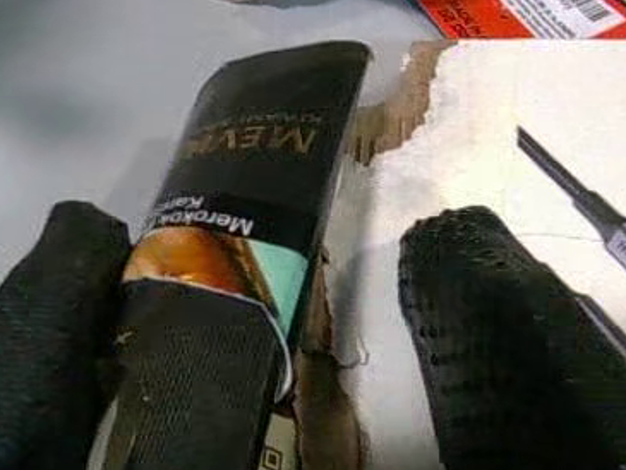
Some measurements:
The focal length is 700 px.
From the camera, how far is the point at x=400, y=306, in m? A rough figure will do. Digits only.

0.11

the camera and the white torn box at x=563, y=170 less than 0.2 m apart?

Yes.

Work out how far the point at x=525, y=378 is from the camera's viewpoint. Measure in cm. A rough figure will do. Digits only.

7

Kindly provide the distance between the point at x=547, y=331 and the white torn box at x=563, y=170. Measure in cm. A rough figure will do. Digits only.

7

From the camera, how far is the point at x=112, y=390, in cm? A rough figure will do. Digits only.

8

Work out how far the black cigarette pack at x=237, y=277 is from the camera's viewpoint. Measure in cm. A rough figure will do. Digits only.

8

